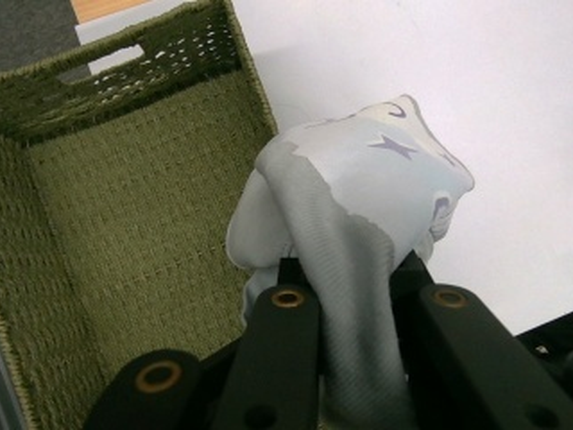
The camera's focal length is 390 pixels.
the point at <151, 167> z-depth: 16.3in
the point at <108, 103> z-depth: 15.5in
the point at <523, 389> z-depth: 2.0in
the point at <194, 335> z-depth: 16.0in
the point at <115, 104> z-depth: 15.8in
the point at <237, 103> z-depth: 16.5in
